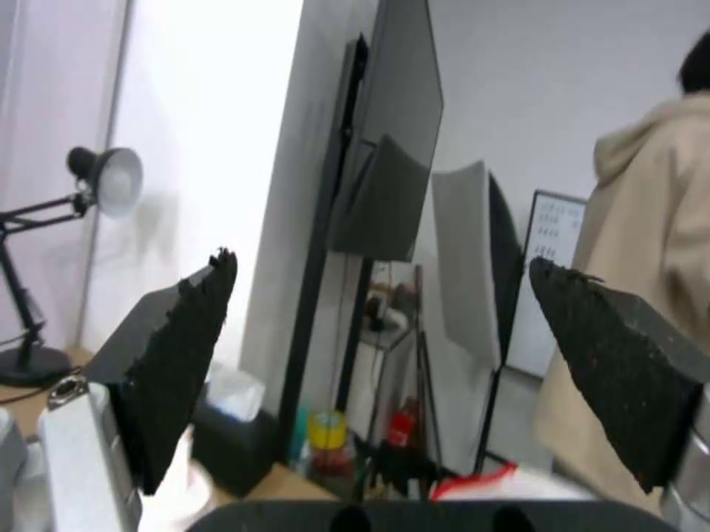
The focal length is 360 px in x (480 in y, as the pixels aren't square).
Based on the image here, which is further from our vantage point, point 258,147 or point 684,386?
point 258,147

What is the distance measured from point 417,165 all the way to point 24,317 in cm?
118.4

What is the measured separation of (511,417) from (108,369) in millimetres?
2812

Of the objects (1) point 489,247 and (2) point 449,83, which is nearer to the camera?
(1) point 489,247

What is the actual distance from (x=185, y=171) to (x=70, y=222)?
398 millimetres

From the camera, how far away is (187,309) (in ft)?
0.31

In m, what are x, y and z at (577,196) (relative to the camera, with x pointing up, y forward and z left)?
(0.338, 2.359, -1.468)

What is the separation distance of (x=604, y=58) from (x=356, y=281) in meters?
2.13

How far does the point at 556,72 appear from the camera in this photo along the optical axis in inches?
95.29

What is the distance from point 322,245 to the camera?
0.95m

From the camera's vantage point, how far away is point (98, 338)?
101.9 centimetres

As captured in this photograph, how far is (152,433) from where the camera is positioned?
8.0 centimetres

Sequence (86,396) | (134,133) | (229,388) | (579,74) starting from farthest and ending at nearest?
(579,74) → (134,133) → (229,388) → (86,396)

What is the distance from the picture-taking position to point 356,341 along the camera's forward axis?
1.50m

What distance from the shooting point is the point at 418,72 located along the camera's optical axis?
111.3 cm

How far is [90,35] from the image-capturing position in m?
1.02

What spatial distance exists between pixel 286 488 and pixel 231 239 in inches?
17.53

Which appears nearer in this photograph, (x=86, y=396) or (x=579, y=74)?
(x=86, y=396)

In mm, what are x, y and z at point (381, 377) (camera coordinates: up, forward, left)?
(-423, 1810, -135)

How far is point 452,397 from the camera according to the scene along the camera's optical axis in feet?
8.94

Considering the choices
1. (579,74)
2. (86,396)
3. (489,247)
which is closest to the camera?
(86,396)

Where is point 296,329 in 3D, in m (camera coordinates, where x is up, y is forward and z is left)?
(-0.132, 0.977, 0.158)

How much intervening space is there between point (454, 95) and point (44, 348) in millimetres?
2571
